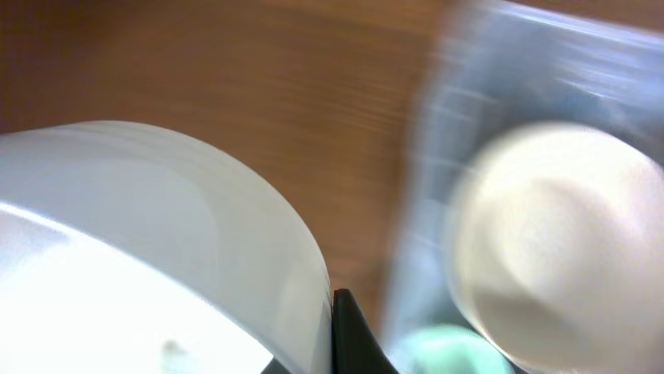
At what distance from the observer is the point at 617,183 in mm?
322

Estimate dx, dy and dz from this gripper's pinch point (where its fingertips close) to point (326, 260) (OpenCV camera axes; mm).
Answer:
(-6, 39, 248)

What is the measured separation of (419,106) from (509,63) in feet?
0.336

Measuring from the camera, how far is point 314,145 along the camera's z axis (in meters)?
0.339

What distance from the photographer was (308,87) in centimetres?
33.7

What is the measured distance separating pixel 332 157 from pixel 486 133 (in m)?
0.158

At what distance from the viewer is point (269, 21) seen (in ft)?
1.094

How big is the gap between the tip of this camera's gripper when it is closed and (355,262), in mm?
253

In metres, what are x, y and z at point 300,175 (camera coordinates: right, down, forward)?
(-0.033, -0.013, 0.339)

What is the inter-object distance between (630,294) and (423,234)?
0.196m

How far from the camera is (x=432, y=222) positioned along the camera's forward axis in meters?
0.344

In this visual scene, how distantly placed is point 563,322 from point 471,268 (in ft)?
0.322

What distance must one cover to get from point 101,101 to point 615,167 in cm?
50.9

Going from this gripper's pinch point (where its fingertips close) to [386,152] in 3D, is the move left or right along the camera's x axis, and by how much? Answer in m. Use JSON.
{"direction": "right", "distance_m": 0.055}

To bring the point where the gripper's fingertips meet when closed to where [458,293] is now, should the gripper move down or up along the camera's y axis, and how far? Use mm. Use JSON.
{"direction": "down", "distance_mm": 68}

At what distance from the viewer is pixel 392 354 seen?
13.73 inches

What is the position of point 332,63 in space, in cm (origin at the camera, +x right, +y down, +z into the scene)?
(-0.1, -12.4, 33.6)

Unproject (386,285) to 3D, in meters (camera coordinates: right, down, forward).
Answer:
(0.054, 0.099, 0.346)

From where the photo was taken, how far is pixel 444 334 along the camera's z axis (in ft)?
1.145

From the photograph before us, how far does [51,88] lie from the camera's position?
0.330 metres

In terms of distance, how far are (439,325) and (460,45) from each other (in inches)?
11.34

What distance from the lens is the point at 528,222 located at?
325mm
